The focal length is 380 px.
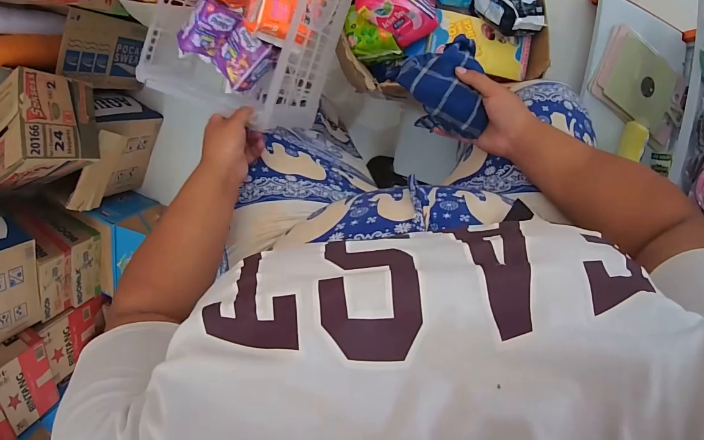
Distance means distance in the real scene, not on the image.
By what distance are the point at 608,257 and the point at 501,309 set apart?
0.258 ft

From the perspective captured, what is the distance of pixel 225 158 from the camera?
0.431 meters

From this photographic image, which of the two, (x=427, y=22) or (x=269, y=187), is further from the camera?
(x=427, y=22)

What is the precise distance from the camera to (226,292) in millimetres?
217

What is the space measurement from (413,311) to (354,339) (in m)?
0.032

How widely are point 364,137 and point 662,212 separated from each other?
2.725ft

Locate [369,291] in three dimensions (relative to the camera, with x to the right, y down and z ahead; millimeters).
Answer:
(9, 37, 192)

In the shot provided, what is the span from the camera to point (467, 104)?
0.424 meters

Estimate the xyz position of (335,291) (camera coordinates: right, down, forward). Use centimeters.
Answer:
(-0.9, 3.8, 19.7)

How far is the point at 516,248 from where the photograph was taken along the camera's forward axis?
20.4 centimetres

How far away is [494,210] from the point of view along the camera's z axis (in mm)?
343

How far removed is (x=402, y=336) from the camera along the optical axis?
0.177 meters

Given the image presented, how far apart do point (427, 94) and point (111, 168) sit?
910 millimetres

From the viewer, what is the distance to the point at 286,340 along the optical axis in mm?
179

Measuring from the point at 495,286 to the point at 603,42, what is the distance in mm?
926

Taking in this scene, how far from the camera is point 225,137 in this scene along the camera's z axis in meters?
0.444

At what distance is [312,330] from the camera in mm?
183

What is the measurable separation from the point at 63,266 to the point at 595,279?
3.747ft

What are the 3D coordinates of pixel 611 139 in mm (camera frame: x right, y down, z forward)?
(697, -187, 812)
